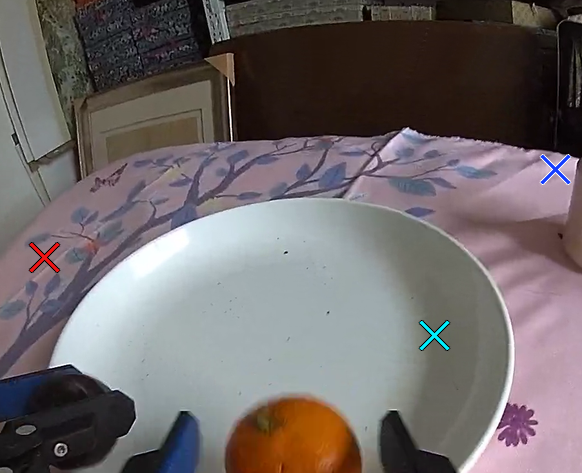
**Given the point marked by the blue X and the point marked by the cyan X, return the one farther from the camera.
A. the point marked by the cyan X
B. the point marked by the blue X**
B

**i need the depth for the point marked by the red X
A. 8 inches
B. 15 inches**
B

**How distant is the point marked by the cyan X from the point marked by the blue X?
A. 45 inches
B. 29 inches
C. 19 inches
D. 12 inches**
D

